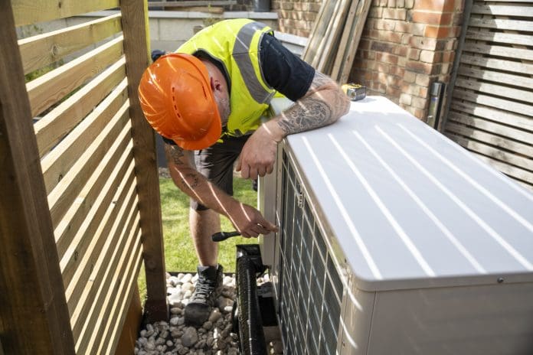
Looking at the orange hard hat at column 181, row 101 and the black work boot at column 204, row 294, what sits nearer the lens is the orange hard hat.
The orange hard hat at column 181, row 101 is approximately 0.2 metres in width.
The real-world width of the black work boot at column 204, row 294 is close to 0.1 metres.
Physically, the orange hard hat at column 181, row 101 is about 0.3 metres in length.
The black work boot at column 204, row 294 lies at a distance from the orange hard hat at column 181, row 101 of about 1.1 metres.
